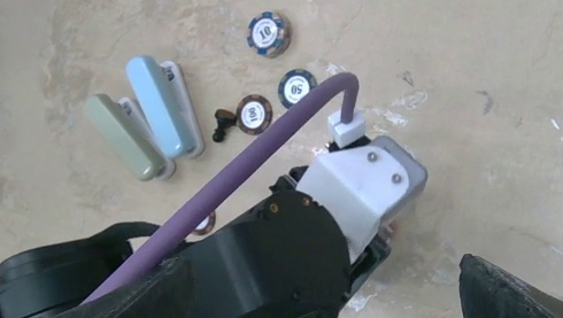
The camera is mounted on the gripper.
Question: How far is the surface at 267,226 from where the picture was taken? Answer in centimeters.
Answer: roughly 20.8 cm

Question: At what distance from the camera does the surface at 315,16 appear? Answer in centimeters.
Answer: roughly 47.9 cm

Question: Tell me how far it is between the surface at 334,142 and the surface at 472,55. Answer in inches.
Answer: roughly 7.0 in

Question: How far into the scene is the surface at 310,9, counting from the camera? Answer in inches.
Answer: roughly 19.0 in

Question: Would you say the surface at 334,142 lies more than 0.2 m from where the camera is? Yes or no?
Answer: yes

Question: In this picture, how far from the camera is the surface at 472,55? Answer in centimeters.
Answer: roughly 40.9 cm

